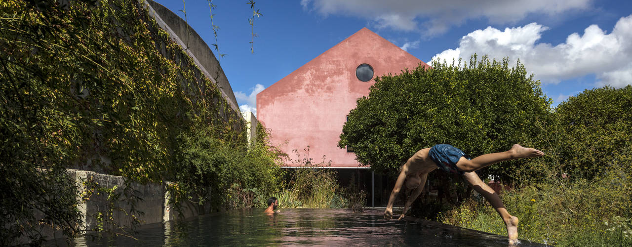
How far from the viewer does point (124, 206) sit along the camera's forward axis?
7.09 meters

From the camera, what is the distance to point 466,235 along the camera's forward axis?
20.2ft

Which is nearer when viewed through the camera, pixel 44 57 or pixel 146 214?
pixel 44 57

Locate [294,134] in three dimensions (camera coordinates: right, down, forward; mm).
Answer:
(-1220, 590, 24438)

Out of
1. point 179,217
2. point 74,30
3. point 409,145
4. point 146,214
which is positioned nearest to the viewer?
point 74,30

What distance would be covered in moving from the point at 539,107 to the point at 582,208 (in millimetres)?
7136

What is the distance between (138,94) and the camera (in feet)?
12.9

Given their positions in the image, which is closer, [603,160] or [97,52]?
[97,52]

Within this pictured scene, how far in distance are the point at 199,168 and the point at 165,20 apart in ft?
25.9

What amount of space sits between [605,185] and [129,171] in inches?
339

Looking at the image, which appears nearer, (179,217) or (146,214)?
(146,214)

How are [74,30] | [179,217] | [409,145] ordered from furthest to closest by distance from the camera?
[409,145] > [179,217] > [74,30]

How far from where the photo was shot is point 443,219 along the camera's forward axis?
13609 mm

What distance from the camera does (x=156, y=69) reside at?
8148mm

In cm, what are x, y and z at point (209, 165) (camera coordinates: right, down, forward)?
(-258, 101, 1068)

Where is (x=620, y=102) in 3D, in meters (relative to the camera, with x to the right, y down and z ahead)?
(15.27, -1.08, 22.08)

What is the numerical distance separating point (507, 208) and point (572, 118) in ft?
52.4

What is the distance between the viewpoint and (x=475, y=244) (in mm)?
5105

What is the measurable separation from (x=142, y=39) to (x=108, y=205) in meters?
2.64

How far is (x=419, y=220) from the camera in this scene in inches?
364

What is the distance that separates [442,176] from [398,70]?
1054 cm

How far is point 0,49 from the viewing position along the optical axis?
15.3 feet

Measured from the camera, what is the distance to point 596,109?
73.2 ft
